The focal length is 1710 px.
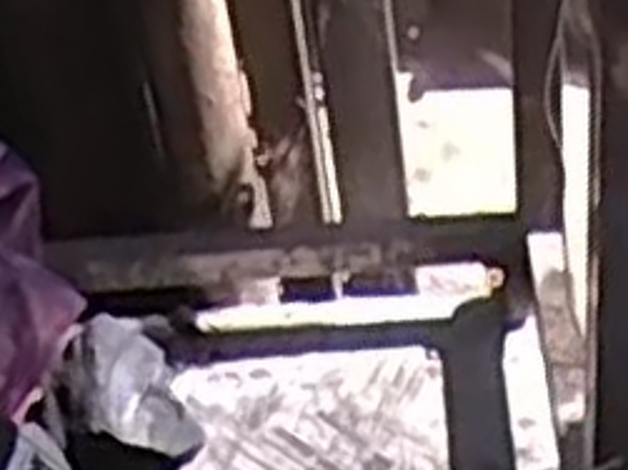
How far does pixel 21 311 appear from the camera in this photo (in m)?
1.016

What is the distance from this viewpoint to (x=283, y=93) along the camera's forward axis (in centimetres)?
115.6

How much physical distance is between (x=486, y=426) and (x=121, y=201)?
0.306 meters

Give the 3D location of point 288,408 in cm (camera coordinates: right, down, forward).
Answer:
(-1.7, 11.6, 113.8)

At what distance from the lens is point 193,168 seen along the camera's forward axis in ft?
3.812

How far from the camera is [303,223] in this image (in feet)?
3.850

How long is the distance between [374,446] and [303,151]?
0.213 metres

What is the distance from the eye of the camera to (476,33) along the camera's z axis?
1.869 meters

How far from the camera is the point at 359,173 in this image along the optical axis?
119.6cm

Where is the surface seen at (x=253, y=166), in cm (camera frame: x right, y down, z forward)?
(-4.0, -4.6, 116.7)

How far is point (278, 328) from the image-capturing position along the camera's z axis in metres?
1.220

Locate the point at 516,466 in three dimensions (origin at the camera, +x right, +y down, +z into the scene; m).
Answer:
(0.129, 0.147, 1.074)

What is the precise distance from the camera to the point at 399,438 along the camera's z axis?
1103 mm

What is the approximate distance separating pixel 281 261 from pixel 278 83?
118 millimetres

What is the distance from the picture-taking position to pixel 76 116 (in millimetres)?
1174

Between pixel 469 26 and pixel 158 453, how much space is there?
95.0 centimetres

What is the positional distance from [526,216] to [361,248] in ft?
0.383

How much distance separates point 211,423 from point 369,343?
0.134 metres
